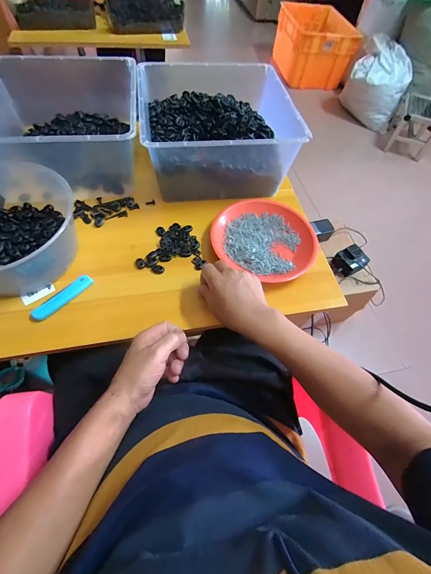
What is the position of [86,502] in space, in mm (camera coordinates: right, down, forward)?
(-132, 221, 292)

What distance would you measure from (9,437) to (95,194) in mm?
443

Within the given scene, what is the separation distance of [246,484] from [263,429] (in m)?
0.085

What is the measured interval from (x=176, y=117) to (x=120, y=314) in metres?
0.449

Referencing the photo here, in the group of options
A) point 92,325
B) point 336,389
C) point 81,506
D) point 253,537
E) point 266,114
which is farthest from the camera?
point 266,114

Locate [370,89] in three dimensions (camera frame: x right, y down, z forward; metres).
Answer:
(0.844, -1.078, 1.551)

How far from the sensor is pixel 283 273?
19.72 inches

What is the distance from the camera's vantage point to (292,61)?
184.6cm

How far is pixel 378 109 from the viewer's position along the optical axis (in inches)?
64.40

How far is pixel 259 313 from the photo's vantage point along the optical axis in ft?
1.277

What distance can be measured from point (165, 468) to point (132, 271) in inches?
12.41

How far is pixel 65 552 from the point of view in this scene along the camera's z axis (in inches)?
10.49

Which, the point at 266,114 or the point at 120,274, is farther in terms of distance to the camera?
the point at 266,114

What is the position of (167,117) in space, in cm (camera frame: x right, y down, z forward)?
(-10.3, -36.3, 60.8)

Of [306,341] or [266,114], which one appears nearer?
[306,341]

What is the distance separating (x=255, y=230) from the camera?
552mm

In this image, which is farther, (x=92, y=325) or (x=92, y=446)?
(x=92, y=325)

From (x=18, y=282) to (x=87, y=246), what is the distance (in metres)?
0.125

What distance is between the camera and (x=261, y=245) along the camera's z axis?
0.527 m

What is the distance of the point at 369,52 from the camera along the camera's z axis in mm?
1691

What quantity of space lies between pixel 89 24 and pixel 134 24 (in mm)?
179

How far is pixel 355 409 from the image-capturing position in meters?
0.336

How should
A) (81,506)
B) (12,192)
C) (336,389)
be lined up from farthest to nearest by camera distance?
(12,192) > (336,389) > (81,506)
